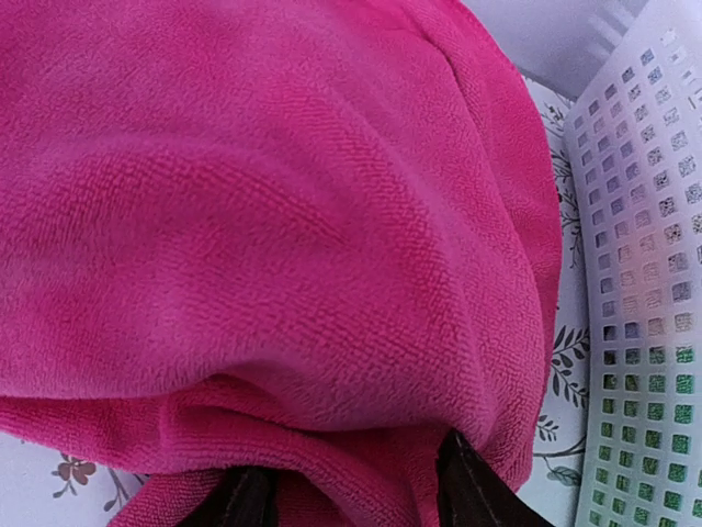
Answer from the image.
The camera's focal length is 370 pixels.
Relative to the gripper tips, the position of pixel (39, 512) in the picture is lower.
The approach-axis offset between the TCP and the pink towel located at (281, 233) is 0.8cm.
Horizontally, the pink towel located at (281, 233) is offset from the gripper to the left.
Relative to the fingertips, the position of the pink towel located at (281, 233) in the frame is higher.
